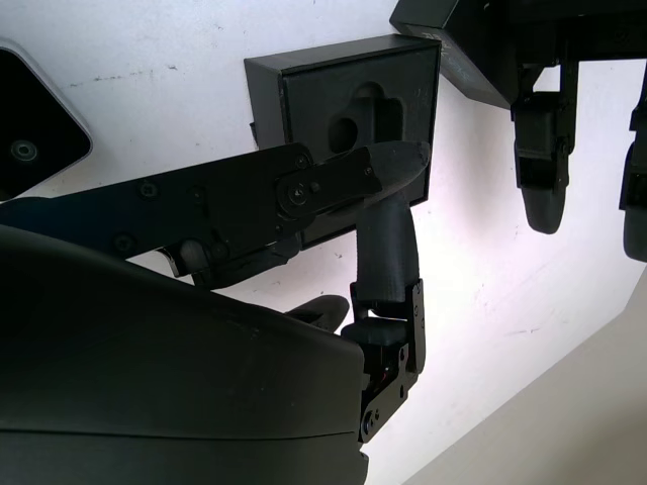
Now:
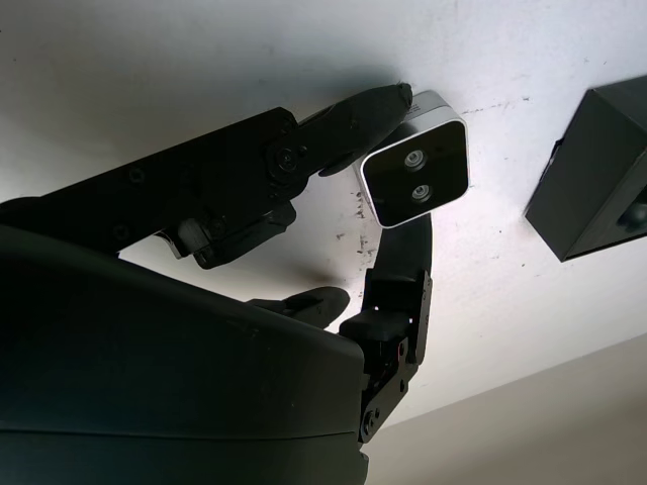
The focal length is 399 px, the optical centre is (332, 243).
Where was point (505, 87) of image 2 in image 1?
[134, 51]
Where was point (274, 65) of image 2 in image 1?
out of view
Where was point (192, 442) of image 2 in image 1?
on the gripper
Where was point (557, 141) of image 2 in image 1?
[251, 124]
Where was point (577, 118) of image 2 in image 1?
[249, 92]
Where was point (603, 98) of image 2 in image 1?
[251, 61]
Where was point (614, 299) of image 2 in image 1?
[472, 338]
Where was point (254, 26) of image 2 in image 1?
out of view
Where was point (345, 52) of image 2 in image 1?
out of view
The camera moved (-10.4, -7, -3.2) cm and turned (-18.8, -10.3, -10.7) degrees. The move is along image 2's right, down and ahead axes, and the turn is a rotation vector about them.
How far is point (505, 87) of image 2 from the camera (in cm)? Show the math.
In image 1: (134, 51)
Lens distortion: small
With the camera's turn undone = (134, 51) rotated by (18.8, 10.3, 10.7) degrees = (236, -162)
Parallax in x = 236 - 505 = -269 px
Pixels from centre = 236 - 332 = -96 px
Depth = (focal length * move right - pixels from centre * move ahead) / parallax = (399 * (-10.4) - (-96) * (-3.2)) / (-269) = (-4149.6 - 307.2) / (-269) = -4456.8 / (-269) = 16.6 cm
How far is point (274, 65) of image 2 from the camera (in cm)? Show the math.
In image 1: out of view, so can't triangulate
Depth ≈ 12.7 cm
